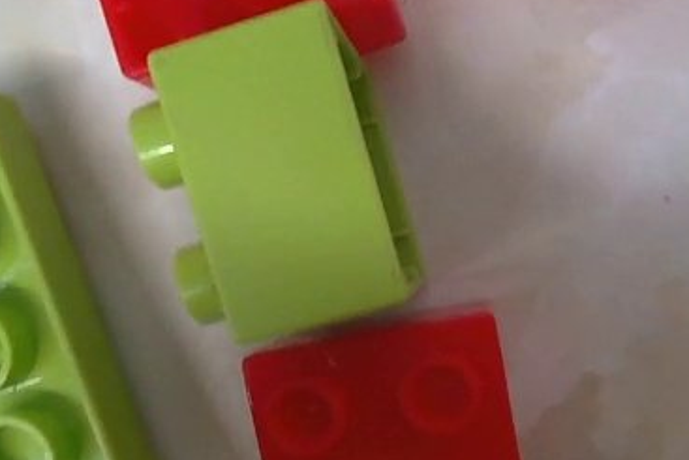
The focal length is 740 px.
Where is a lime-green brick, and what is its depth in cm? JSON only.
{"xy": [265, 119], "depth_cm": 7.5}
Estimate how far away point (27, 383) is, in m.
0.105
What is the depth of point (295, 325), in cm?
7.7
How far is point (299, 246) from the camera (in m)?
0.076
